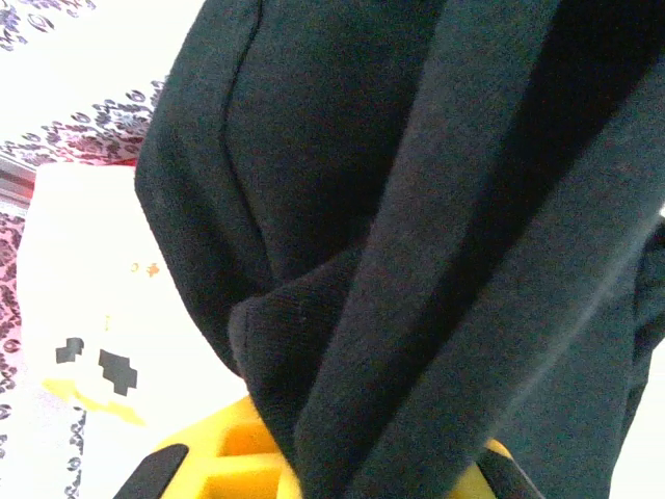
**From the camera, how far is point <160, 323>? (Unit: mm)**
278mm

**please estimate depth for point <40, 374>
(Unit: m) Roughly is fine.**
0.31m

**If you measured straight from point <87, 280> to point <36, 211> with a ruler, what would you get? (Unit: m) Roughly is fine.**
0.07m

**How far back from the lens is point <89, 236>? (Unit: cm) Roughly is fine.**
29cm

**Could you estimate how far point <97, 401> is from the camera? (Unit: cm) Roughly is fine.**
30cm

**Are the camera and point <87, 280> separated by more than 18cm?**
Yes

